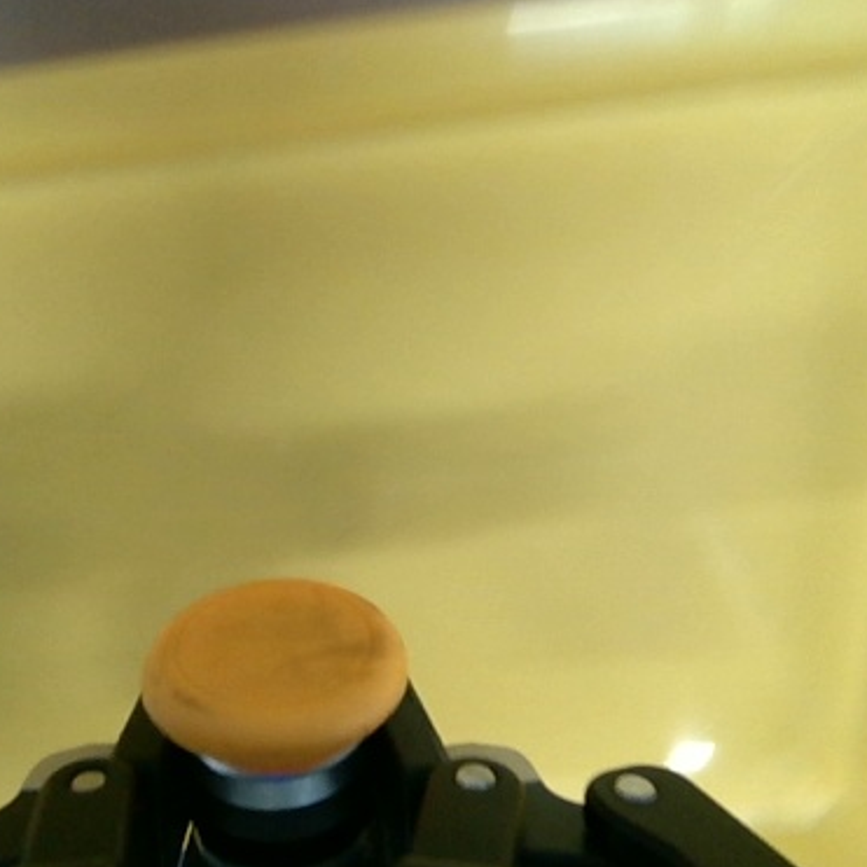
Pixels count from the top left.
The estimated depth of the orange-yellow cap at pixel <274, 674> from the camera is 5 inches.
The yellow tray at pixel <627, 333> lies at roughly 8 inches from the camera.
